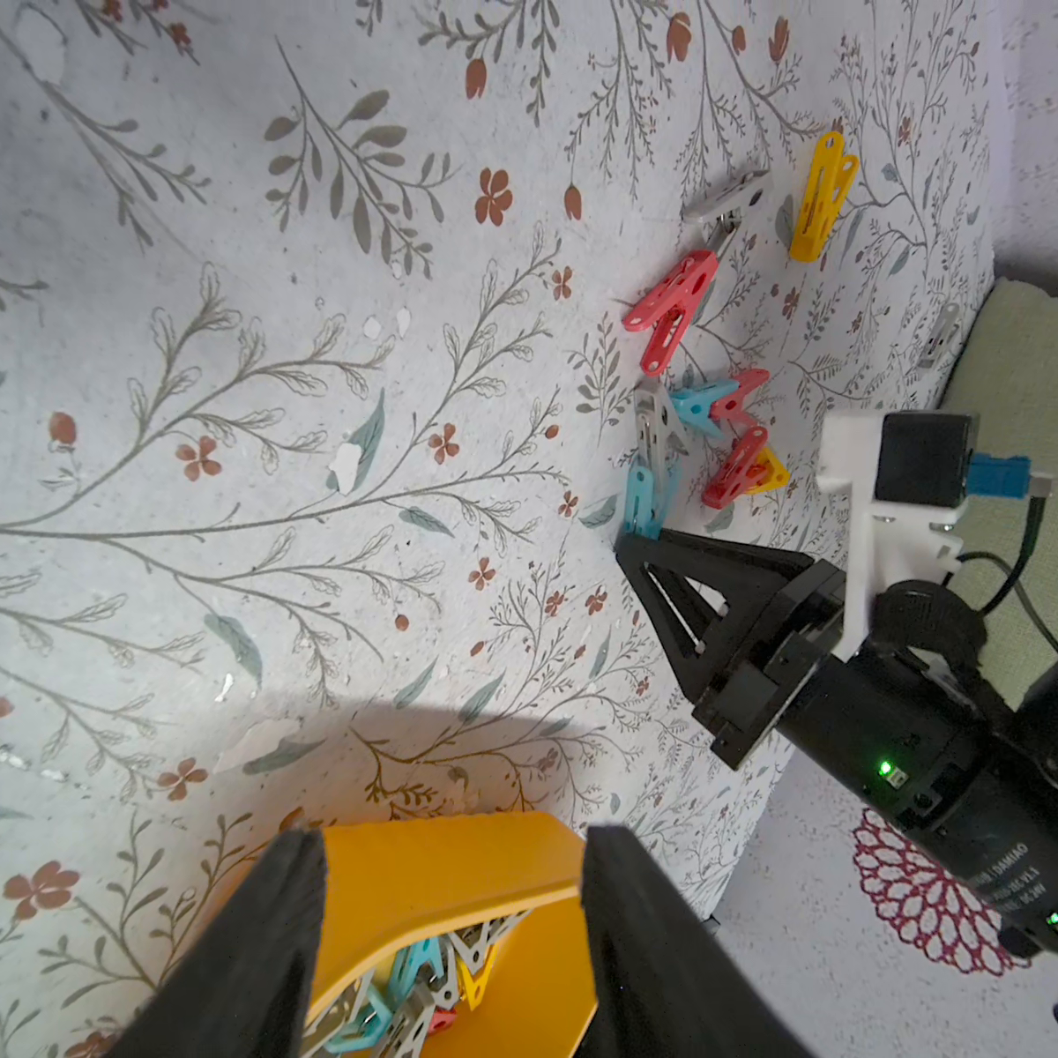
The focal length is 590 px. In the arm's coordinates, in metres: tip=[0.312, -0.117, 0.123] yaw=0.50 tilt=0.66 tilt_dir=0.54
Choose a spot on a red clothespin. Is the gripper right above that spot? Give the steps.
Red clothespin: pixel (741, 472)
Going straight down, the gripper lands at: (228, 560)
Error right in the image ~ 0.290 m
Error up in the image ~ -0.037 m (measured parallel to the ground, though from here the point appears above the landing spot)
Image right, in the arm's axes = (cos(yaw), sin(yaw)) = (cos(0.50), sin(0.50)) = (0.878, 0.479)
Image up, in the arm's axes = (-sin(yaw), cos(yaw)) = (-0.479, 0.878)
Move = error right * image right + error up * image up = 0.290 * (0.878, 0.479) + (-0.037) * (-0.479, 0.878) = (0.272, 0.106) m
Target = tip + move = (0.312, -0.117) + (0.272, 0.106) = (0.584, -0.011) m
Distance to move = sqrt(0.272**2 + 0.106**2) = 0.292 m
Lined up (within 0.02 m)? 0.292 >= 0.02, so no
